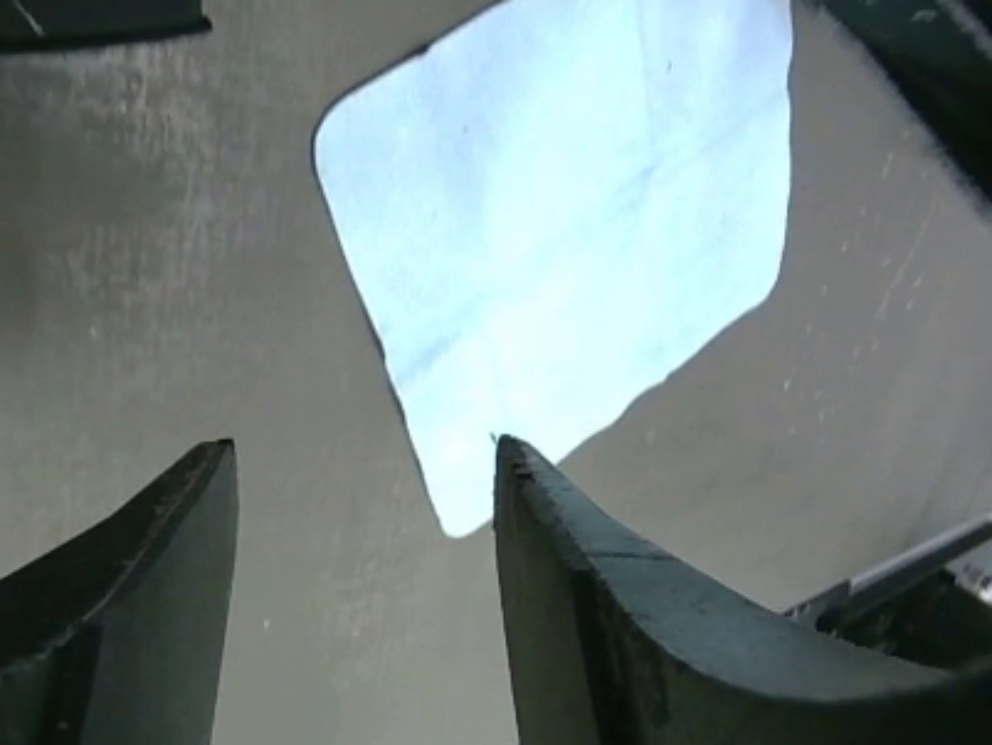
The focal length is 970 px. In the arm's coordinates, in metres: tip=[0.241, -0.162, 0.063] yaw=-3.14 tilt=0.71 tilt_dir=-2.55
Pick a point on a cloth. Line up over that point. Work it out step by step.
Cloth: at (553, 191)
Where the gripper would land: (205, 336)
Error right in the image ≈ 0.090 m
Error up in the image ≈ 0.011 m
Image right, in the arm's axes = (cos(yaw), sin(yaw)) = (cos(-3.14), sin(-3.14)) = (-1.000, -0.002)
Image up, in the arm's axes = (-sin(yaw), cos(yaw)) = (0.002, -1.000)
Move = error right · image right + error up · image up = 0.090 · (-1.000, -0.002) + 0.011 · (0.002, -1.000) = (-0.090, -0.011) m
Target = tip + move = (0.241, -0.162) + (-0.090, -0.011) = (0.151, -0.173) m
Length of the move = √((-0.090)² + (-0.011)²) = 0.091 m
Lined up to begin with (within 0.02 m)? 0.091 ≥ 0.02, so no
